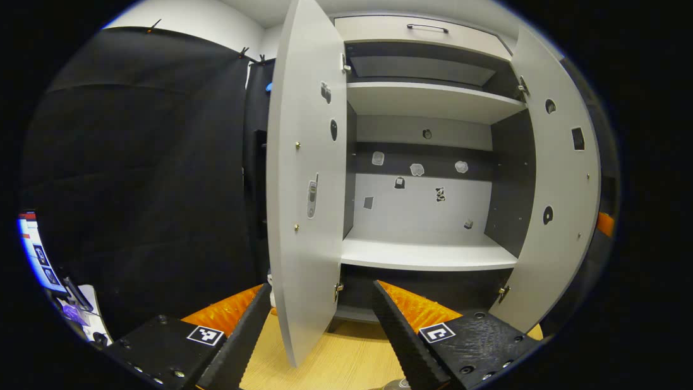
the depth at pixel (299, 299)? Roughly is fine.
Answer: The camera is 21 centimeters from pixel (299, 299).
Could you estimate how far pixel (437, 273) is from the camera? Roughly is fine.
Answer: That's 63 centimeters.
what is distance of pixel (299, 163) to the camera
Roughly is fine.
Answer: That's 20 centimeters.
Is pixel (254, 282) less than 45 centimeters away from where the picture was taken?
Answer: No
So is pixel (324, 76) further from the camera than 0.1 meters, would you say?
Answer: Yes
